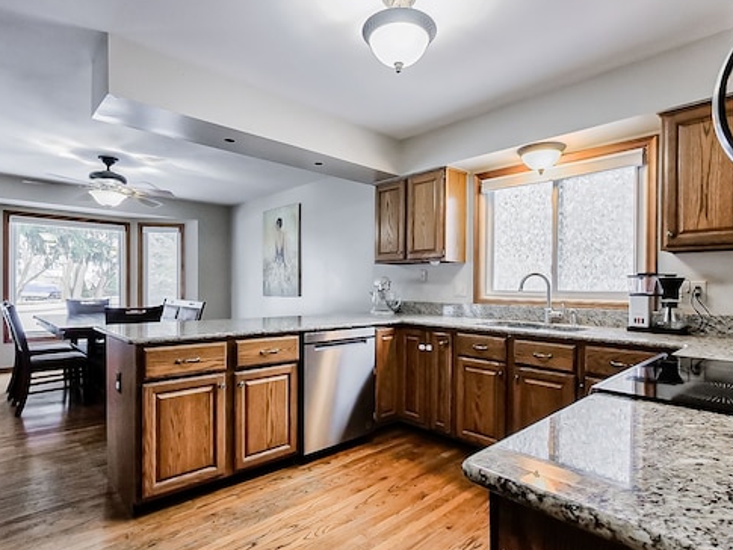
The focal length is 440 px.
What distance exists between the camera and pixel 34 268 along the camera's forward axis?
599cm

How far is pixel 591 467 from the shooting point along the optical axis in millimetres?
574

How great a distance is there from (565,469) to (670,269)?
2429 mm

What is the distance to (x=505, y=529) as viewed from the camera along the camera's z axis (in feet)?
1.95

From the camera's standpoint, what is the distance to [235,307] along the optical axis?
6.86 m

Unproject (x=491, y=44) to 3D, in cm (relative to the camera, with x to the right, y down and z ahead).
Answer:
(66, -119, 227)

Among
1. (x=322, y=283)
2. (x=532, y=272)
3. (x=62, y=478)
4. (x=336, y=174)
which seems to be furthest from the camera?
(x=322, y=283)

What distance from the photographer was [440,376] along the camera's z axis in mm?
3030

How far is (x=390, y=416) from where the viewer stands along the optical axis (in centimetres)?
324

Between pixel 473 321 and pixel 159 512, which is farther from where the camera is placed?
pixel 473 321

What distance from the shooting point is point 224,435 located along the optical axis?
245 centimetres

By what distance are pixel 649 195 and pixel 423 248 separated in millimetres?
1574

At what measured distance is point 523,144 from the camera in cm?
288

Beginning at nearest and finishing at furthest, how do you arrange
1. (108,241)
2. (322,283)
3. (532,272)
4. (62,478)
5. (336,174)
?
(62,478) < (532,272) < (336,174) < (322,283) < (108,241)

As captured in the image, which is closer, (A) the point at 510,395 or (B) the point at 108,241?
(A) the point at 510,395

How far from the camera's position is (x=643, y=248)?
2.62 meters

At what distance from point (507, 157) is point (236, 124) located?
1.87 meters

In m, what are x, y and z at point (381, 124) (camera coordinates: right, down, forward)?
(0.13, -1.15, 3.43)

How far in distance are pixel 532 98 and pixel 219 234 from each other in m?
5.22

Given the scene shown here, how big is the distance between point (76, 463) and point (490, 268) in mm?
3193

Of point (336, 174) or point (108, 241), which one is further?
point (108, 241)

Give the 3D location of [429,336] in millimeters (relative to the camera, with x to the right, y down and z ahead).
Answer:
(468, 448, 3110)

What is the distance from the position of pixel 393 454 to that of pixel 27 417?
10.4 feet
